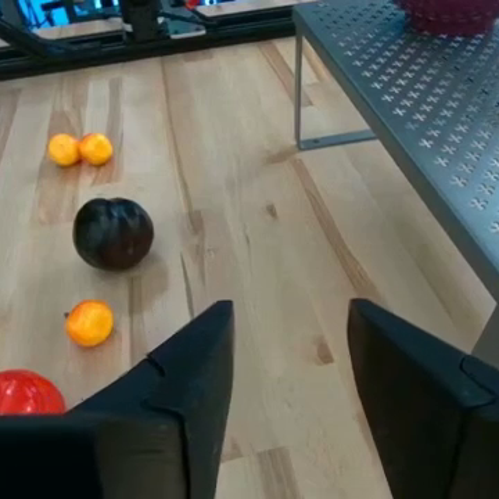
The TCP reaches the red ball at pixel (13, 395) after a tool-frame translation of 5.7 inches left, 4.2 inches down and 4.2 inches forward.
